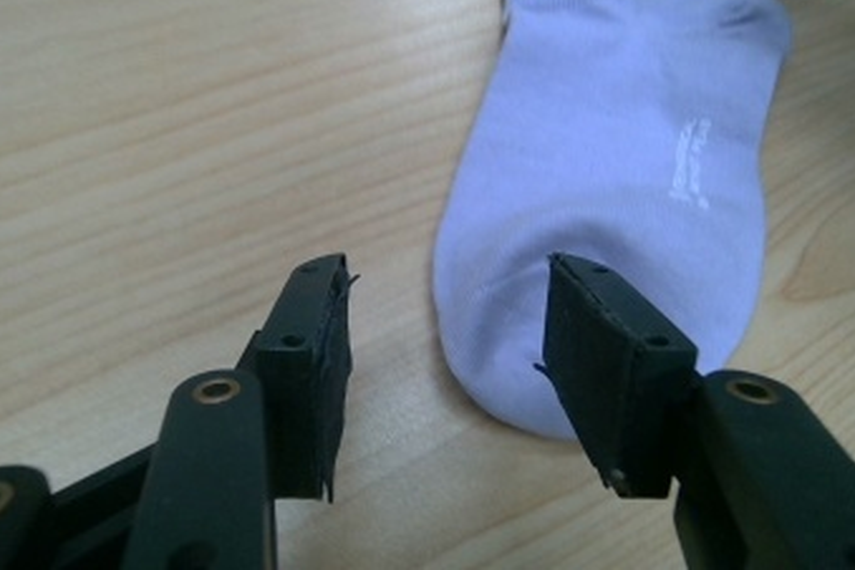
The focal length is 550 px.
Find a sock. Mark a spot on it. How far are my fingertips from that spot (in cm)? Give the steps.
Where the fingertips would meet: pixel (437, 304), depth ≈ 11.4 cm
Sock: pixel (609, 172), depth ≈ 15.4 cm
Ahead = object depth - fingertip depth = 15.4 - 11.4 = 4.0 cm
Right of the fingertips ≈ 5.2 cm
Down from the fingertips ≈ -3.4 cm
Straight-line distance = √(ahead² + right² + down²) = √(4.0² + 5.2² + (-3.4)²) = 7.4 cm
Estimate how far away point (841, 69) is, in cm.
18.7
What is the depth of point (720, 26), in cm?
18.5
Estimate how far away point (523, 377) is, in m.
0.117
